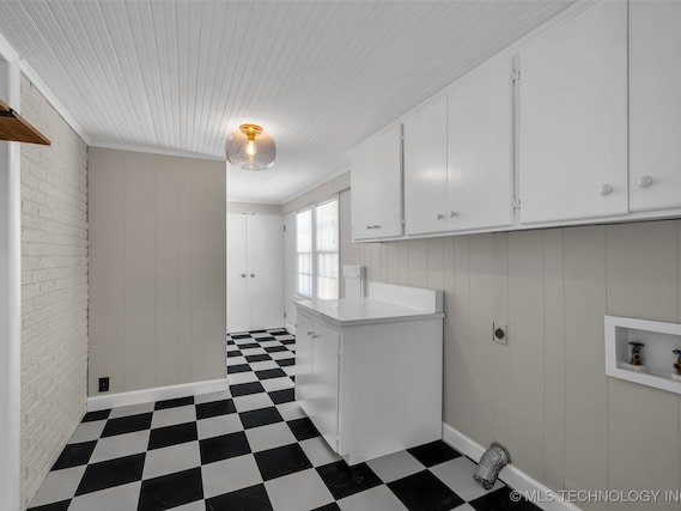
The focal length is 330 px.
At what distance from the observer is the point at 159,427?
98.0 inches

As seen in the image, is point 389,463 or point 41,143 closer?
point 41,143

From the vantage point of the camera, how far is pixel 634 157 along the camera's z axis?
105cm

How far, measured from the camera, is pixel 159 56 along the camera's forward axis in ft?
5.32

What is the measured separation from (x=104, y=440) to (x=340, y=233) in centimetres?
268

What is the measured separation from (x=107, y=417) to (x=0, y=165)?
2056mm

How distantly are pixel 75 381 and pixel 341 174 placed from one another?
116 inches

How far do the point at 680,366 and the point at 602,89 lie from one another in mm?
1043

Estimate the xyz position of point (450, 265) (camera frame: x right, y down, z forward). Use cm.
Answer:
(75, 7, 225)

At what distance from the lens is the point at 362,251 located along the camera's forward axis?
3379mm

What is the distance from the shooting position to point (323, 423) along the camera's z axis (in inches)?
87.3

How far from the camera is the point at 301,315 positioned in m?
2.67

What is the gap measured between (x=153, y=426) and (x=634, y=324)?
300 cm

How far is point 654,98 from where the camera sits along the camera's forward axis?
1.01m

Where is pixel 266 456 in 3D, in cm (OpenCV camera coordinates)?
(-46, 127, 211)

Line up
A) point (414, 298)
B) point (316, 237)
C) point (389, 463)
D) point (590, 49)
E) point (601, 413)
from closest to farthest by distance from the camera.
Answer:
point (590, 49) < point (601, 413) < point (389, 463) < point (414, 298) < point (316, 237)

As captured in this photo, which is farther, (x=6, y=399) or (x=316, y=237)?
(x=316, y=237)

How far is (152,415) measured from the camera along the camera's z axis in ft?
8.81

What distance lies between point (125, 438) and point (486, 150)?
115 inches

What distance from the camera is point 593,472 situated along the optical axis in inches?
57.8

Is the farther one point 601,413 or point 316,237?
point 316,237

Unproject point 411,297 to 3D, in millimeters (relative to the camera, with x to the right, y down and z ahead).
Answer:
(537, 317, 2505)

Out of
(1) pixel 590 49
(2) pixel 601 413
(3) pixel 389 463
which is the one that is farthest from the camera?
(3) pixel 389 463
